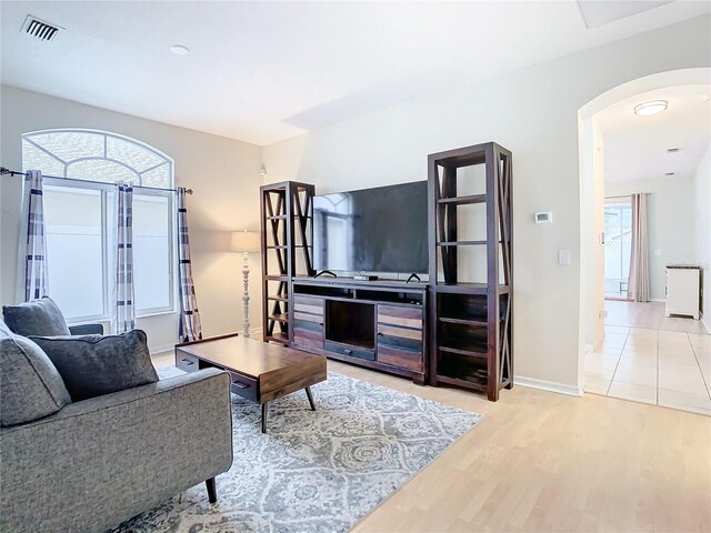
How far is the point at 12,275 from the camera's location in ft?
11.6

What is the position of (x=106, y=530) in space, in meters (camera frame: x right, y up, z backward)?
(-0.91, -0.96, -1.41)

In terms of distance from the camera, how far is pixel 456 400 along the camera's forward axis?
2.98m

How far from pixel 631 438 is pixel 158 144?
5.15m

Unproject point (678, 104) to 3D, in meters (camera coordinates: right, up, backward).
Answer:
(3.24, 1.62, -3.89)

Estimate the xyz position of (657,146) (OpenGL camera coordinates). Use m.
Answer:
(4.23, 1.69, -5.43)

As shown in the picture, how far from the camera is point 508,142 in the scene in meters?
3.32

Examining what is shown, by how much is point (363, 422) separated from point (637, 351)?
3.53m

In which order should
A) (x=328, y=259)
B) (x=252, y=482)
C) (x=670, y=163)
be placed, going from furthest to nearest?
(x=670, y=163)
(x=328, y=259)
(x=252, y=482)

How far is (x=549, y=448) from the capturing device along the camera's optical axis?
2236 millimetres

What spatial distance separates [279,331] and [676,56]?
462 cm

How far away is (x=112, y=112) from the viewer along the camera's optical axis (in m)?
4.15

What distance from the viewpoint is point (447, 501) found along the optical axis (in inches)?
69.7

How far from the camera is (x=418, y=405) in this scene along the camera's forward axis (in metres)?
2.84

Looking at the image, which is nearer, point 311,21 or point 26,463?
point 26,463

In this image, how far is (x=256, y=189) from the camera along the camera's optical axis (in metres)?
5.55

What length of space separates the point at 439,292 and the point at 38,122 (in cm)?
405

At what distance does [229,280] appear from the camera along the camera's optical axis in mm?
5211

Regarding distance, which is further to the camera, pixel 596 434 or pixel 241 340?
pixel 241 340

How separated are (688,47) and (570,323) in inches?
79.3

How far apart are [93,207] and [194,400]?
11.3 feet

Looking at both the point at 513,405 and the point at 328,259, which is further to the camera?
the point at 328,259

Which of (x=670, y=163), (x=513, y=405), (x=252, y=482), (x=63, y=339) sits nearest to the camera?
(x=63, y=339)
